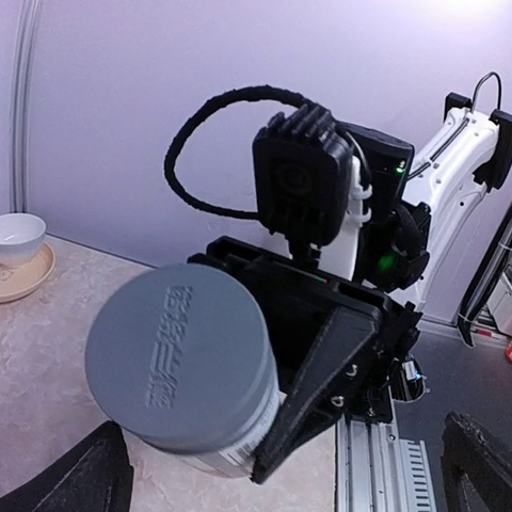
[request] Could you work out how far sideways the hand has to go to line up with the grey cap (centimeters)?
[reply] Left 2.6 cm.
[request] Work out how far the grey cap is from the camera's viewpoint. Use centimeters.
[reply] 8.7 cm.
